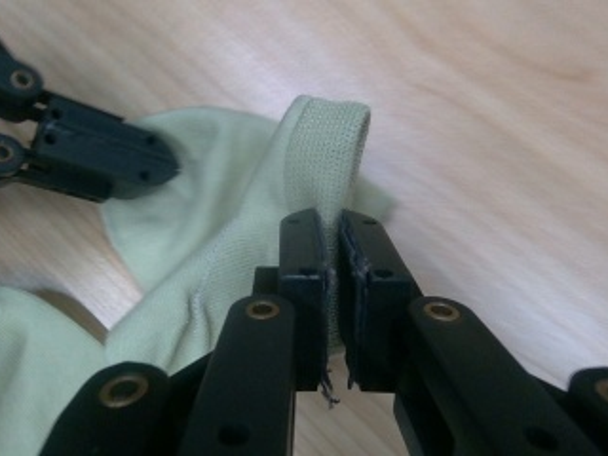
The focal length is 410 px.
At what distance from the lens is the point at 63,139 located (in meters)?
0.107

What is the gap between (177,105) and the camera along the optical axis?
15.5 cm

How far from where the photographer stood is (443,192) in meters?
0.147

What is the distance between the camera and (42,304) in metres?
0.136

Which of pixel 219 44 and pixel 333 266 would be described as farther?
pixel 219 44

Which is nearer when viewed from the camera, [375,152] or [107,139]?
[107,139]

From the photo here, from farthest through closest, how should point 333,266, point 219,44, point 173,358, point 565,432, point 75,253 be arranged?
1. point 219,44
2. point 75,253
3. point 173,358
4. point 333,266
5. point 565,432

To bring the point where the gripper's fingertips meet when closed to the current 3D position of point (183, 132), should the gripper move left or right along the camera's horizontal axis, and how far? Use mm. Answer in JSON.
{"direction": "left", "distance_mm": 42}

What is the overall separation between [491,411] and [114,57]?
17.3cm

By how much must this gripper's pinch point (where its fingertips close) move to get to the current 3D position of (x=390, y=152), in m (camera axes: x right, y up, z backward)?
(0.027, 0.036, -0.038)

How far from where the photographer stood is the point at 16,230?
143 mm

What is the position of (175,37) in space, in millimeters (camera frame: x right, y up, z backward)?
(-52, 77, -163)

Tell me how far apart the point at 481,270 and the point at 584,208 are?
0.043m

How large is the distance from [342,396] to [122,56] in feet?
0.498

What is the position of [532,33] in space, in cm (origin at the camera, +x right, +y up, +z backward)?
(8.9, 7.6, -16.4)

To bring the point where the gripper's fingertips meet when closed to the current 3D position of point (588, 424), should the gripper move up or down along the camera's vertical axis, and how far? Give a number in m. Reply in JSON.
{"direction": "down", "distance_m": 0.018}

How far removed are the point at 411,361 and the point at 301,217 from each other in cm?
4.0

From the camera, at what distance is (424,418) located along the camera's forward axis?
0.068 metres

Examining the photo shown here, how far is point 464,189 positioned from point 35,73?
0.137 meters

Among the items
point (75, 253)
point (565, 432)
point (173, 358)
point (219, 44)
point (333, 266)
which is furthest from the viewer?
point (219, 44)

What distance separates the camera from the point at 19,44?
16.3 centimetres

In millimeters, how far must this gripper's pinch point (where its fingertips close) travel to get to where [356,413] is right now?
53

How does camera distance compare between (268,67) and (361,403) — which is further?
(268,67)

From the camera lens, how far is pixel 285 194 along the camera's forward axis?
10.5 cm

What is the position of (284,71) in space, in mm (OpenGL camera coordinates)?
(-8, 61, -159)

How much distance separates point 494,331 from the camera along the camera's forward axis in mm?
135

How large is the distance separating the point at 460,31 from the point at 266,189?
11.3 cm
